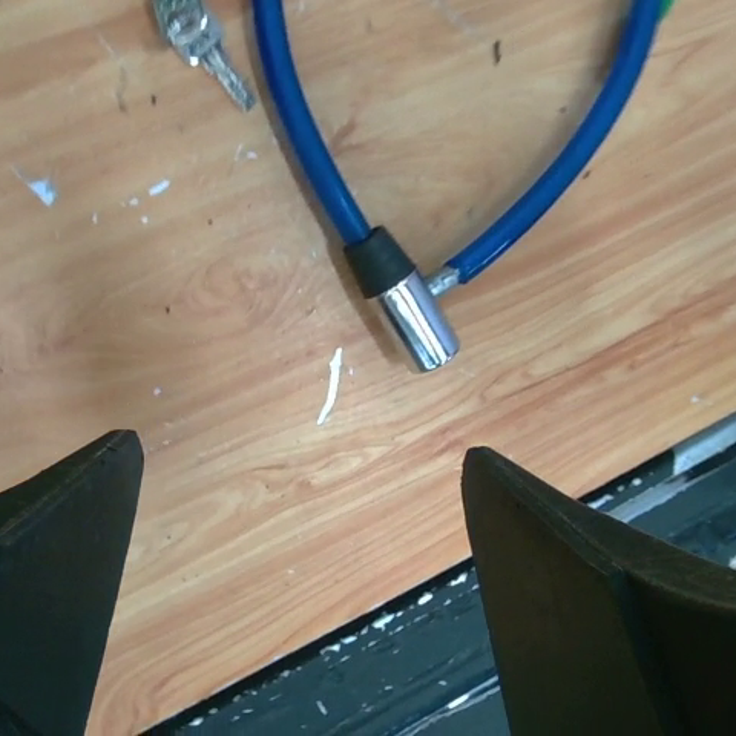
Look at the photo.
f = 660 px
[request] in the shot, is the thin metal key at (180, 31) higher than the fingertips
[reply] yes
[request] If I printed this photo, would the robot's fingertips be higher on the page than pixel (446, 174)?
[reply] no
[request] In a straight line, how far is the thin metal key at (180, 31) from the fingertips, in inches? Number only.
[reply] 6.8
